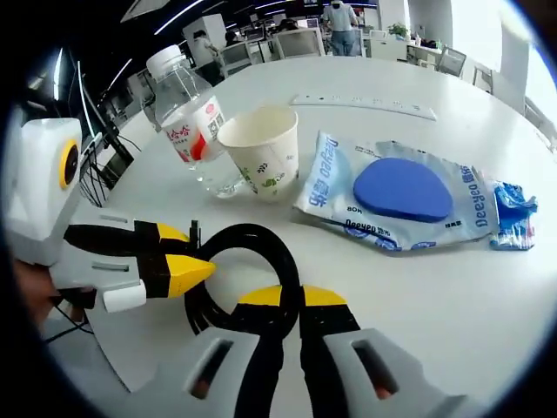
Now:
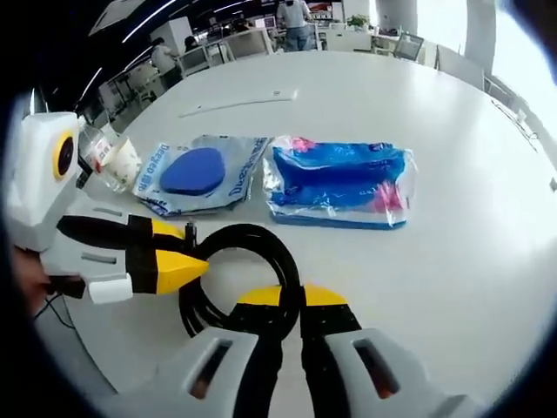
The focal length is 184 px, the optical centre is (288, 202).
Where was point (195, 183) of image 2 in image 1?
[428, 207]
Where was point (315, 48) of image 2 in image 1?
[360, 54]
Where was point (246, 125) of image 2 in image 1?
[420, 141]
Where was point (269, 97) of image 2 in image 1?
[413, 111]
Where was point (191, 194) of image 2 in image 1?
[424, 221]
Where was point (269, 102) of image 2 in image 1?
[418, 117]
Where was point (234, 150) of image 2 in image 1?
[444, 172]
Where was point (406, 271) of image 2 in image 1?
out of view
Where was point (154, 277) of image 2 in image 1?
on the gripper
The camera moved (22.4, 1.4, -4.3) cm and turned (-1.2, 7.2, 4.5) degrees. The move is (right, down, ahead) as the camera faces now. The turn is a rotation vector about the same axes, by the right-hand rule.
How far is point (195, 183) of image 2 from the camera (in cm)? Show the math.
In image 1: (428, 207)
Lens distortion: too large to triangulate
Depth by eye: about 19.7 cm
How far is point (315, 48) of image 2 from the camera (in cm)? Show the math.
In image 1: (360, 54)
Lens distortion: too large to triangulate
Depth by eye: about 197.0 cm
